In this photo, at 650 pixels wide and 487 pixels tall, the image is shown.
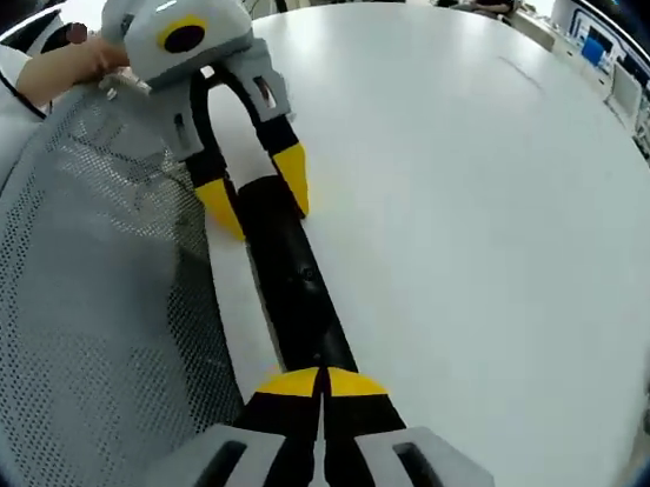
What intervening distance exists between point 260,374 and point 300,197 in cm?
12.1

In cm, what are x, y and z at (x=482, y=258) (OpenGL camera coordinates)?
(11.4, -1.0, -15.5)

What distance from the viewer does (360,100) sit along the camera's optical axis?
0.234 m

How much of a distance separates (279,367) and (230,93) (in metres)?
0.321

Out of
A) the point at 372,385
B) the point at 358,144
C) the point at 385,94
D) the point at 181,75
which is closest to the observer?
the point at 372,385

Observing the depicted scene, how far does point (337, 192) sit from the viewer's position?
0.186 meters

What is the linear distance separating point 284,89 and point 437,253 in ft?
0.491

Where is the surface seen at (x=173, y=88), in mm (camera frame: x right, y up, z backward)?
(-97, 102, -116)

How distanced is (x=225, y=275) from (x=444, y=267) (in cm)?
15.2

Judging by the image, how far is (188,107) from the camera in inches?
4.95

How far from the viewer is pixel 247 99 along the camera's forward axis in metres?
0.138

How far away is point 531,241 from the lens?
155 millimetres

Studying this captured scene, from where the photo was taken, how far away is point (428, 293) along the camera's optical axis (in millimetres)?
150

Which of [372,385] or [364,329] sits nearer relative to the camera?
[372,385]

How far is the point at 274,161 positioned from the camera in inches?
6.11

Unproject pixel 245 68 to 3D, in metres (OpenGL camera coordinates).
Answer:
(-0.049, 0.111, -0.123)

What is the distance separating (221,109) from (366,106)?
171 millimetres

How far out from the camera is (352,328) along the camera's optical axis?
0.145 metres

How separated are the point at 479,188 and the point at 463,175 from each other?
0.018 meters

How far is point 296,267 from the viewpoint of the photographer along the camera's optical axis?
149mm

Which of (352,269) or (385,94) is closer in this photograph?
(352,269)

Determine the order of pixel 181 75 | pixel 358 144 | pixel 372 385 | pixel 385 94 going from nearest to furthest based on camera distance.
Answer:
pixel 372 385 < pixel 181 75 < pixel 358 144 < pixel 385 94

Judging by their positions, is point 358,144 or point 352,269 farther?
point 358,144
